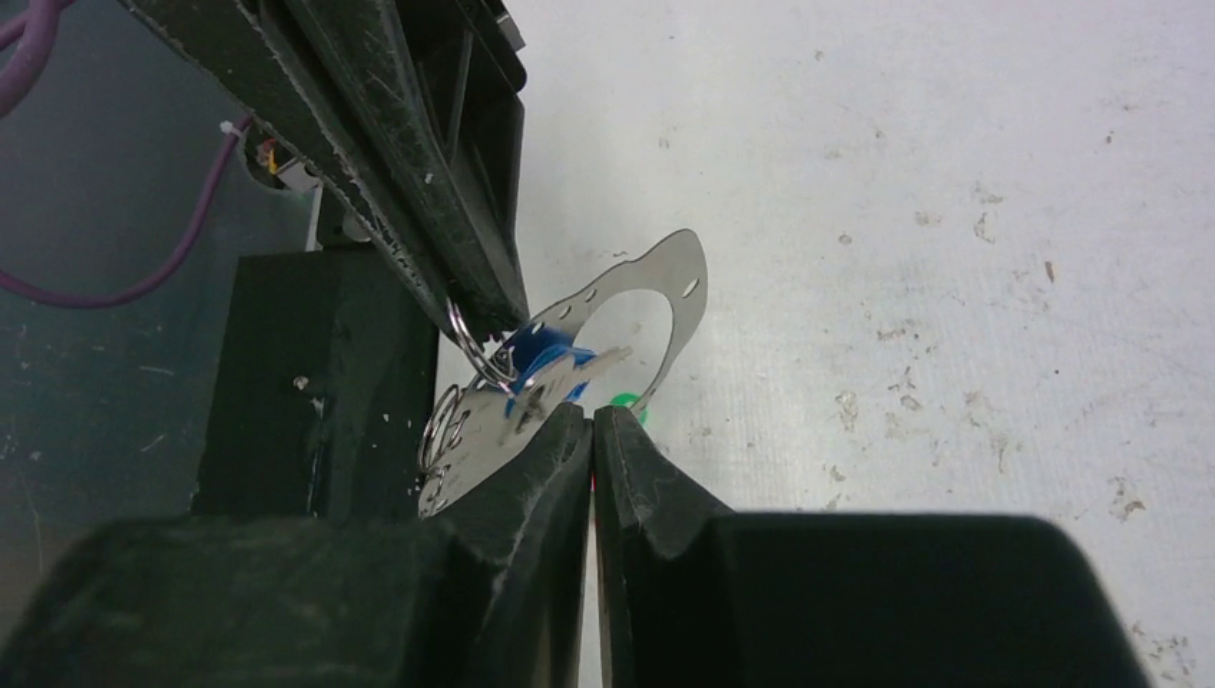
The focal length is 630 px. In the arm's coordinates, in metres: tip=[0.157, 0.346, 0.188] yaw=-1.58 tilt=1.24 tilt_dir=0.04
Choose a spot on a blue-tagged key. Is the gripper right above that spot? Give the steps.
Blue-tagged key: at (542, 351)
Spot straight below the gripper: (637, 507)
Gap right in the picture ≈ -0.009 m
Gap up in the picture ≈ 0.013 m
Picture right, in the arm's axes = (cos(yaw), sin(yaw)) = (cos(-1.58), sin(-1.58)) = (-0.009, -1.000)
Picture up, in the arm's axes = (-sin(yaw), cos(yaw)) = (1.000, -0.009)
Move = gap right × picture right + gap up × picture up = -0.009 × (-0.009, -1.000) + 0.013 × (1.000, -0.009) = (0.013, 0.009) m
Goal = tip + move = (0.157, 0.346) + (0.013, 0.009) = (0.170, 0.355) m
Distance to move = √(0.013² + 0.009²) = 0.016 m
Lined up (within 0.02 m)? 0.016 < 0.02, so yes
